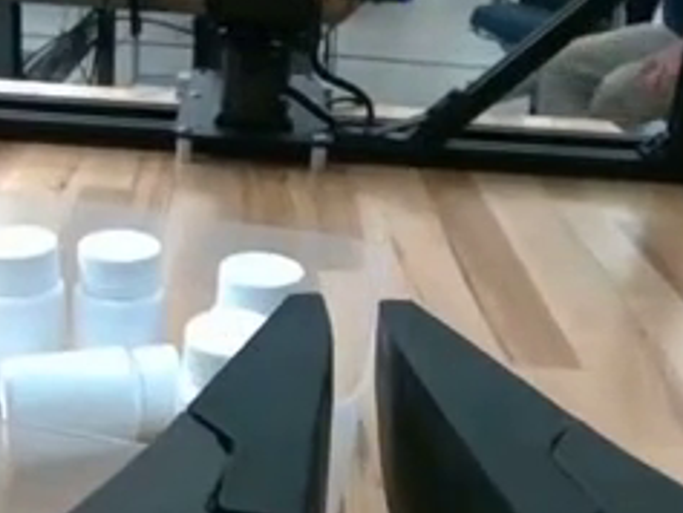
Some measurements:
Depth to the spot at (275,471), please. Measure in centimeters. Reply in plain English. The distance from the camera to the spot at (275,471) is 6.7 cm.
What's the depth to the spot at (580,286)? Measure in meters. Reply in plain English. Along the camera's viewing axis, the spot at (580,286) is 0.599 m out.
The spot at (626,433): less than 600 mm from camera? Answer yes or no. yes
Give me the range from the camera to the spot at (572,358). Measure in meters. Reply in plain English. Seen from the camera, the spot at (572,358) lies at a depth of 0.513 m.
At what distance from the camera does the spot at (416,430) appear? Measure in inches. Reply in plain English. The z-distance from the camera to the spot at (416,430) is 3.6 in.
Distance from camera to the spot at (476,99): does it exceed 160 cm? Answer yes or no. no
